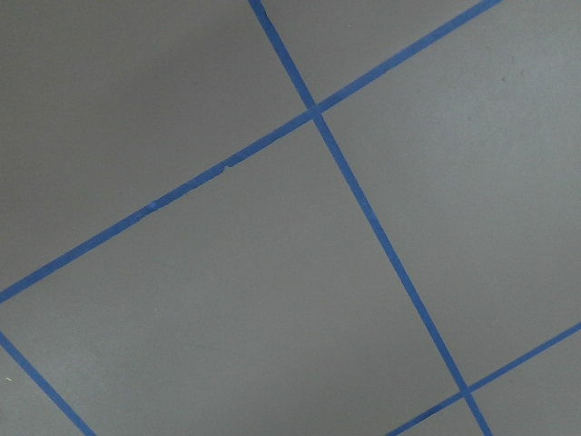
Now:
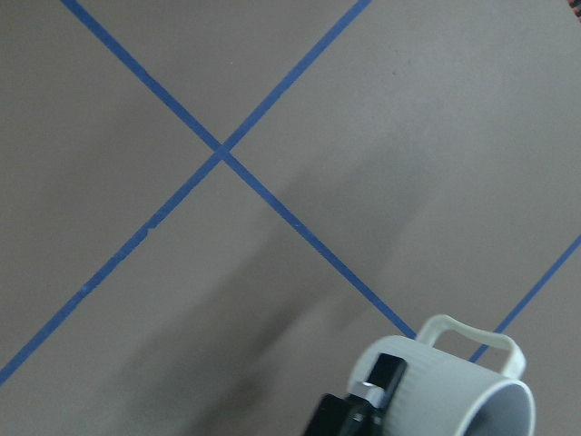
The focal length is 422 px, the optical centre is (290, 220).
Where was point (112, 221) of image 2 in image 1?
[194, 149]
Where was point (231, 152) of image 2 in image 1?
[322, 114]
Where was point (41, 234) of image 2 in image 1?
[127, 143]
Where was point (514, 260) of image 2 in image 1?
[559, 296]
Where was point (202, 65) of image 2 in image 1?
[321, 21]
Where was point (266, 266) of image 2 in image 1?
[322, 233]
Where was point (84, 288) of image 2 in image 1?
[152, 205]
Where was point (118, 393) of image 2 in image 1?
[155, 309]
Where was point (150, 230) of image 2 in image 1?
[226, 167]
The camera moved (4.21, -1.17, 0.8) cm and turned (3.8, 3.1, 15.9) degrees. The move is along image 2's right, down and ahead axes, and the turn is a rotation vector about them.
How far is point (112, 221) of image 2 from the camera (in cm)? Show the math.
Match in image 1: (194, 149)
Lens distortion: small
Without the rotation = (194, 149) rotated by (-3.8, -3.1, -15.9) degrees = (159, 209)
Disparity in x = 159 - 112 = 47 px
Pixels from centre = 159 - 290 = -131 px
Depth = (focal length * move right - pixels from centre * move ahead) / disparity = (422 * 4.21 - (-131) * 0.8) / 47 = (1776.62 - (-104.8)) / 47 = 1881.42 / 47 = 40.0 cm
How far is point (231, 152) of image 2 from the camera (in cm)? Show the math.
Match in image 1: (322, 114)
Lens distortion: small
Without the rotation = (322, 114) rotated by (-3.8, -3.1, -15.9) degrees = (273, 142)
Disparity in x = 273 - 231 = 42 px
Pixels from centre = 273 - 290 = -17 px
Depth = (focal length * move right - pixels from centre * move ahead) / disparity = (422 * 4.21 - (-17) * 0.8) / 42 = (1776.62 - (-13.6)) / 42 = 1790.22 / 42 = 42.6 cm
